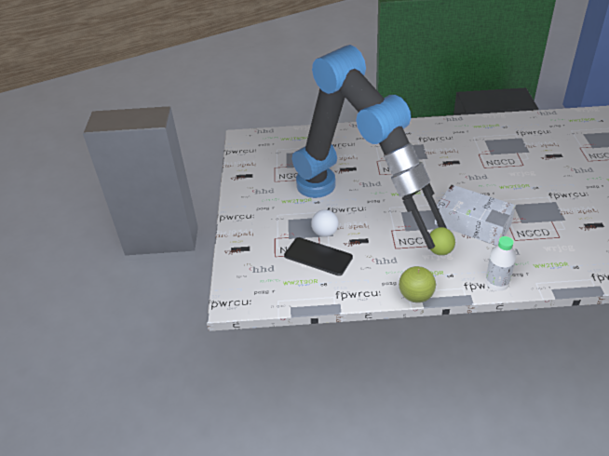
Tell me whether the spot at [85, 445] is closer to the camera than the box located at [476, 214]. Reply YES or NO.
NO
So how far away from us is the phone located at [318, 256] in this picture?
4.9ft
In this picture, how far from the camera is the bottle located at [501, 264]?
4.4ft
Let me know the depth of the ball located at [324, 222].
4.9ft
Check whether the distance from the camera to the spot at [133, 264] exceeds 7ft. Reply YES or NO.
YES
